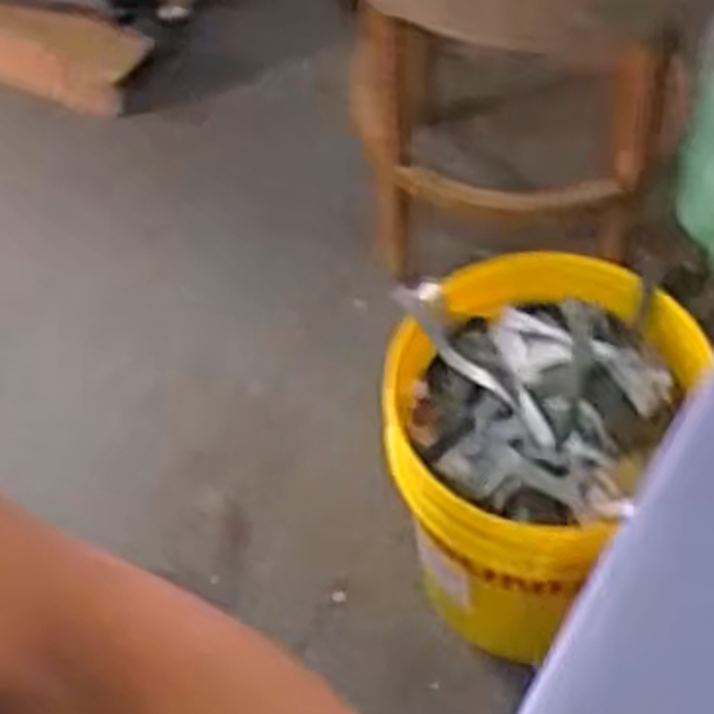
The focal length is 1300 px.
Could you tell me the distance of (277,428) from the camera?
170.6 centimetres

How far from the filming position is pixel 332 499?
1635mm

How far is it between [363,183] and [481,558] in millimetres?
783

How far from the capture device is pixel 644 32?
123.3 cm

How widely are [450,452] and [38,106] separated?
1.142 m

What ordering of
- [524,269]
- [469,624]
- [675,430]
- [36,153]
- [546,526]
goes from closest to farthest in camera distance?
1. [675,430]
2. [546,526]
3. [524,269]
4. [469,624]
5. [36,153]

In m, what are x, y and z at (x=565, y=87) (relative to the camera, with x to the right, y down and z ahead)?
(0.310, -0.399, 1.915)

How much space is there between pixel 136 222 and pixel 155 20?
31.4 cm

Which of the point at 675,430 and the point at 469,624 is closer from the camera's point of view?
the point at 675,430

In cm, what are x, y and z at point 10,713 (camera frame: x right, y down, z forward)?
(-9.7, 10.1, 37.5)

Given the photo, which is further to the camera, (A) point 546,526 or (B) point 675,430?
(A) point 546,526

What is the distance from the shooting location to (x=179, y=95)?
203.7cm

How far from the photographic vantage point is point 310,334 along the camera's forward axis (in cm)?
177.5

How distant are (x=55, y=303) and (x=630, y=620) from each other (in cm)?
124.8

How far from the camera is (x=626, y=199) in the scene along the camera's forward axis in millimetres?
1682

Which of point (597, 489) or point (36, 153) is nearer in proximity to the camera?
point (597, 489)

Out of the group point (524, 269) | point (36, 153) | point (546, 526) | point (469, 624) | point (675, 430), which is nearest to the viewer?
point (675, 430)

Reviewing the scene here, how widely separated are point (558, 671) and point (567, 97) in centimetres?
123.9

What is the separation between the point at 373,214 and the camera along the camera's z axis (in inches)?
73.07

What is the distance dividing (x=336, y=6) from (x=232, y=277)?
1.601 ft

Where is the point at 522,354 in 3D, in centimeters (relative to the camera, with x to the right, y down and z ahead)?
(16.5, -0.3, 128.5)

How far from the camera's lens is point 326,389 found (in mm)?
1703

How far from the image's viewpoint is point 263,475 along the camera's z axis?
168.6cm
